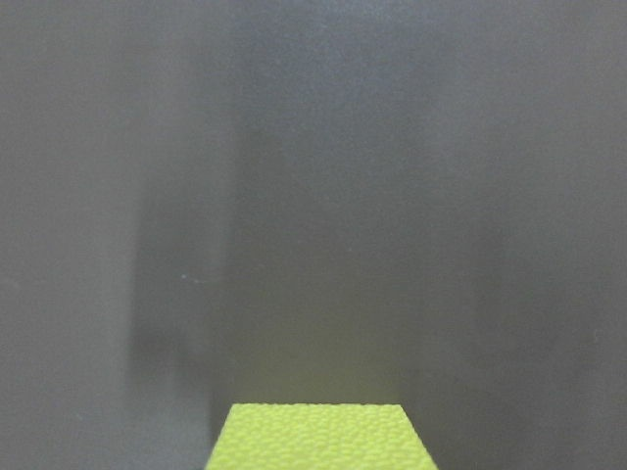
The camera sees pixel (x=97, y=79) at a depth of 16.2 centimetres.
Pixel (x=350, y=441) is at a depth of 13.0 centimetres.
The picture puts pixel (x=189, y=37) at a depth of 16.3 centimetres.
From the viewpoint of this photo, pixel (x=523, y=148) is 16.6 centimetres away.
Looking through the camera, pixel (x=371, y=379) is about 16.4 centimetres away.
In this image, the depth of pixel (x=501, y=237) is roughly 16.6 centimetres.
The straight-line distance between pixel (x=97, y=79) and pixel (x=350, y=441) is 14.9 centimetres.
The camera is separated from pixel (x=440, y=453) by 16.5 centimetres.
